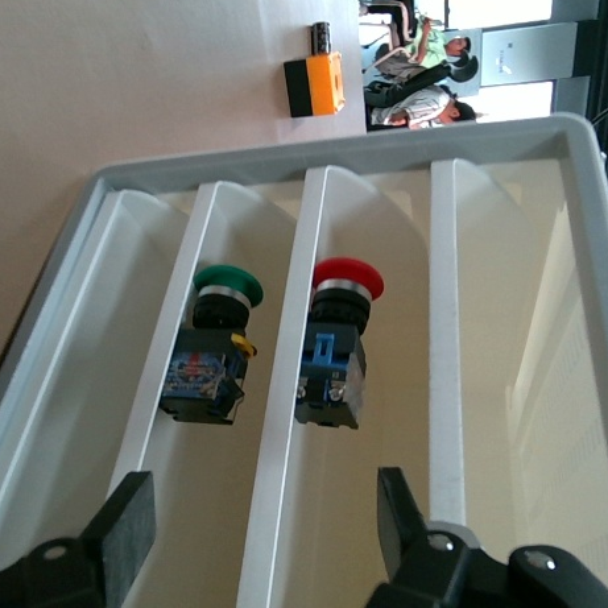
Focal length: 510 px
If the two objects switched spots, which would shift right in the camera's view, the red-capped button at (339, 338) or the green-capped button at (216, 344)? the green-capped button
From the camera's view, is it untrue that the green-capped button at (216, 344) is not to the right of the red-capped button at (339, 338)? no
